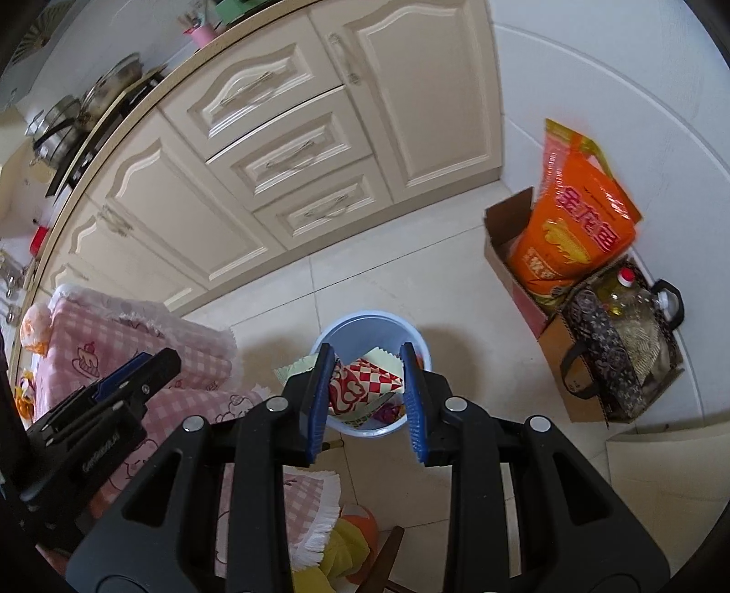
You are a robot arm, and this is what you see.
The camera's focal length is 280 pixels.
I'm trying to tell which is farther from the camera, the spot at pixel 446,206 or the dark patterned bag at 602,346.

spot at pixel 446,206

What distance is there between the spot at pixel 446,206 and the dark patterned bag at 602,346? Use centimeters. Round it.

72

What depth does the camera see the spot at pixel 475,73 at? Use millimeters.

551

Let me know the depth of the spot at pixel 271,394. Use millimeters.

421

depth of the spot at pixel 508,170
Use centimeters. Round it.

82

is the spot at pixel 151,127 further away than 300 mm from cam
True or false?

True.

